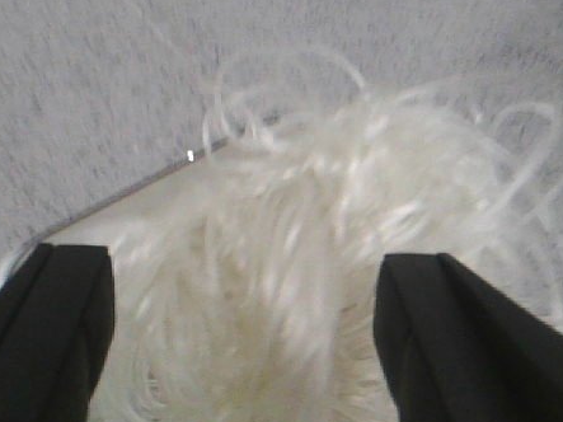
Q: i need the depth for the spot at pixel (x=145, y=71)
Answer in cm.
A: Around 31.5 cm
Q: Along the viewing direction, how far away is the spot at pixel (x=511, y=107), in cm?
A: Around 33.4 cm
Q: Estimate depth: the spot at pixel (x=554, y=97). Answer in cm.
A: Around 34.2 cm
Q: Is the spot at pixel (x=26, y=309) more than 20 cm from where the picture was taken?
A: No
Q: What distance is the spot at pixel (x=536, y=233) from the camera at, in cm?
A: Around 29.3 cm
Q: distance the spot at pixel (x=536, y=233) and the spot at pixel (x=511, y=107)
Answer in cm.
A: Around 7.7 cm
